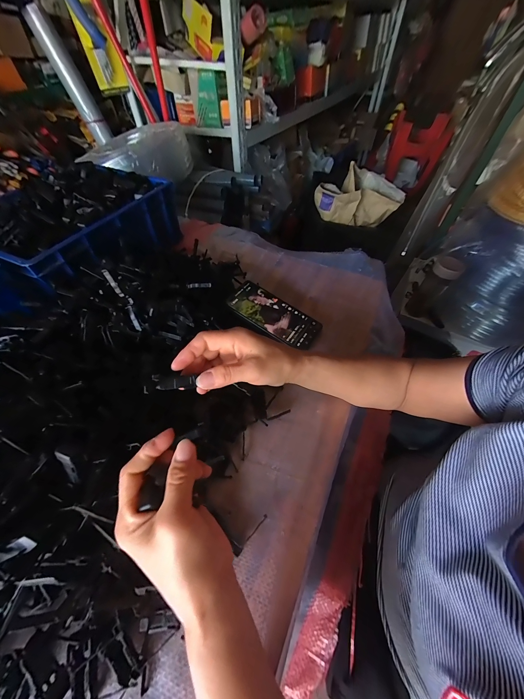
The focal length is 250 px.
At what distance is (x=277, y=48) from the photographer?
0.818 m

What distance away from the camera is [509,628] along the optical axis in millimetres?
148

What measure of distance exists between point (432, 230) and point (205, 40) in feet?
3.311

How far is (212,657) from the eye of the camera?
0.156 metres

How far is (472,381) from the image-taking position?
25.4 cm

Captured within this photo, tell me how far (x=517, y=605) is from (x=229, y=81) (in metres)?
1.136

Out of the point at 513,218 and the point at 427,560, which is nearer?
the point at 427,560

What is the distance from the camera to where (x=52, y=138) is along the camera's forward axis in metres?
1.369

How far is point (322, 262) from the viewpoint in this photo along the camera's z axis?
57.1 cm

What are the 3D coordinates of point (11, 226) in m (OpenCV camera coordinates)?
(-0.392, -0.192, 0.390)

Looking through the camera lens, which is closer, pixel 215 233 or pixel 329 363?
pixel 329 363

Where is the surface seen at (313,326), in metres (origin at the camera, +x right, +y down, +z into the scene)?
(0.089, -0.039, 0.430)

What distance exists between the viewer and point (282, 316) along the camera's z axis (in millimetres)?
434

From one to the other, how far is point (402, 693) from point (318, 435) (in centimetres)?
26.8

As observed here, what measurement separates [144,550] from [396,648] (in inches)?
11.58

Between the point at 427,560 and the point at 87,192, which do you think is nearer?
the point at 427,560

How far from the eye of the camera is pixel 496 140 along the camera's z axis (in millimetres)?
745

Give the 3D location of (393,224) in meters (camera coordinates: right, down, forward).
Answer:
(0.565, -0.537, 1.068)

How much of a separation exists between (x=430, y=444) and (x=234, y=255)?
2.188 feet

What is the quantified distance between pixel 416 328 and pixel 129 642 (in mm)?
788

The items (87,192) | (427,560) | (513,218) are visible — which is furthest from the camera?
(513,218)

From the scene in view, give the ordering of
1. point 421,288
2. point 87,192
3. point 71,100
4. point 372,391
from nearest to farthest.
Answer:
point 372,391
point 87,192
point 421,288
point 71,100

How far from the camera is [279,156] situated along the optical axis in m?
1.095
